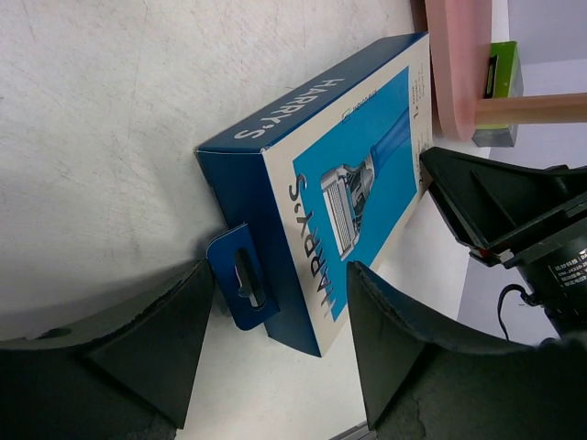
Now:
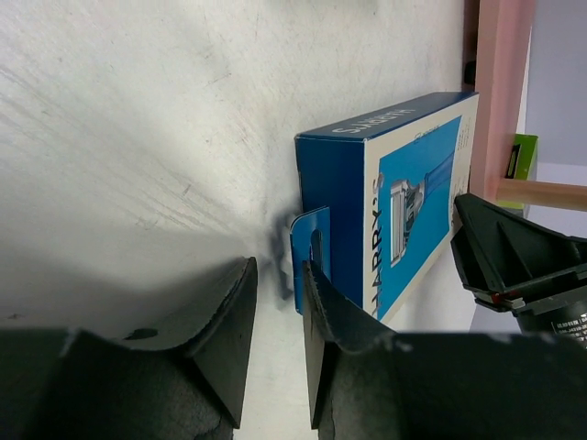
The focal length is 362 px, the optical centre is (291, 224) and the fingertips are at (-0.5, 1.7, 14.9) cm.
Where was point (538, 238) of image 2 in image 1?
[519, 180]
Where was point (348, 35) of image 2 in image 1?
out of view
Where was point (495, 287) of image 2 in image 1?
[479, 243]
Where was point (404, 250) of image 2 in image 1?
[357, 236]
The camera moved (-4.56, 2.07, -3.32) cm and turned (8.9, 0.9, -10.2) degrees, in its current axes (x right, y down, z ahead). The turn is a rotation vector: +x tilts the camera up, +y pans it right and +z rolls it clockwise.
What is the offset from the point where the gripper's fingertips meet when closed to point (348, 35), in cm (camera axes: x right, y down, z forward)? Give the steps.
In image 1: out of view, so can't triangulate
Estimated depth ≈ 17.6 cm
Right of the camera = (x - centre x) · depth / focal length = (348 - 291) · 17.6 / 362 = 2.8 cm
Down from the camera = (y - centre y) · depth / focal length = (35 - 224) · 17.6 / 362 = -9.2 cm
Offset = (right, down, depth) - fingertips = (2.8, -9.2, 17.6) - (-0.5, 1.7, 14.9) = (3.3, -10.9, 2.7) cm
Is that point where the fingertips would close? no
